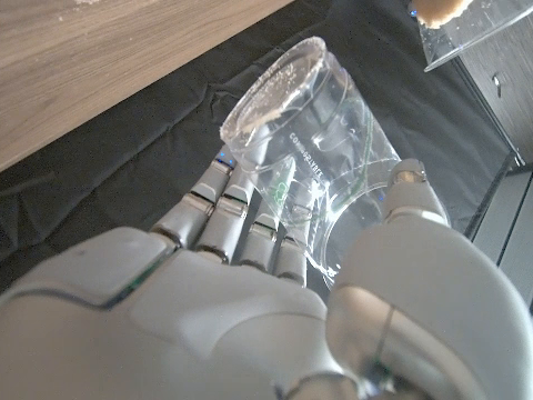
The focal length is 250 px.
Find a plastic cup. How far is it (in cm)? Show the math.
Position in the image: (302, 135)
Opposite edges: (265, 200), (374, 119)
Span in pixels = sqrt((374 - 265)^2 + (200 - 119)^2) = 136 px
Actual span ≈ 6.0 cm
Depth = focal length * actual span / span in pixels = 250 * 6.0 / 136 = 11.0 cm
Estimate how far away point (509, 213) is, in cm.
177.1
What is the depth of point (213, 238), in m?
0.10
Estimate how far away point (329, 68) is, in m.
0.09
